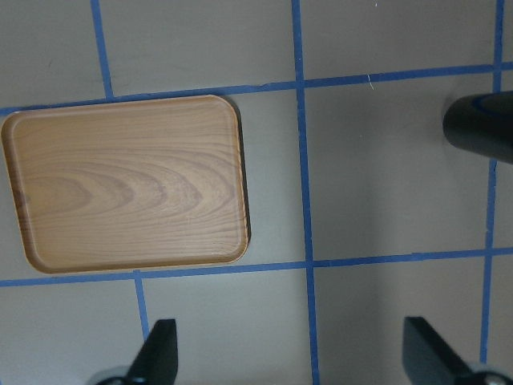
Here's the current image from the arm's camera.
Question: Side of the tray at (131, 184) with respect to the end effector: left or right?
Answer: Left

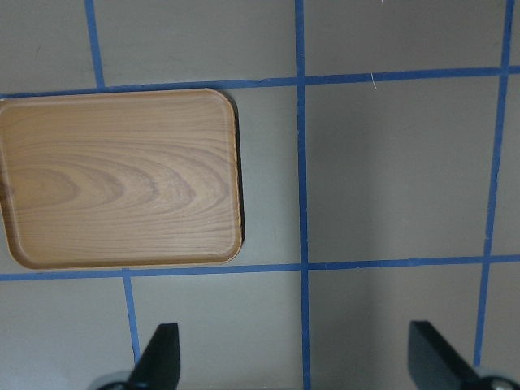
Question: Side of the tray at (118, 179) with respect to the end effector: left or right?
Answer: Left

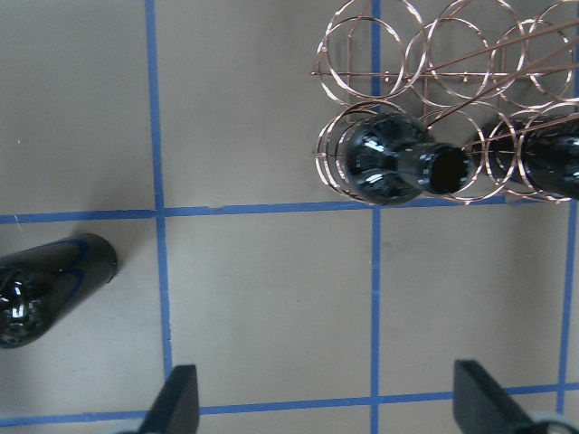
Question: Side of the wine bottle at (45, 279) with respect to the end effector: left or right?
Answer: Left

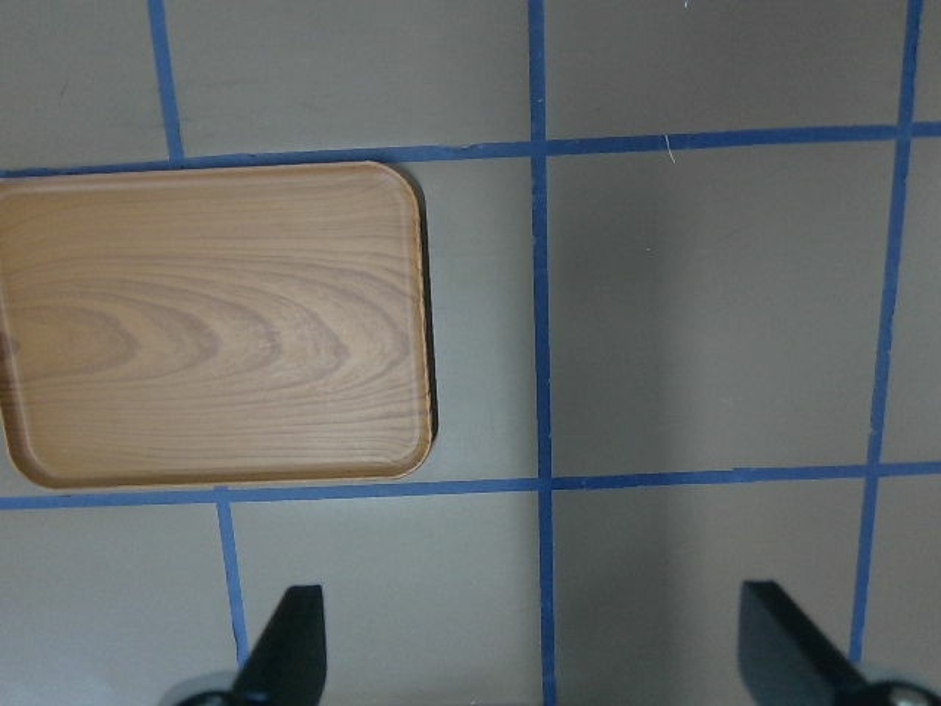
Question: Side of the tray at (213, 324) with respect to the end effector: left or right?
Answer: Left

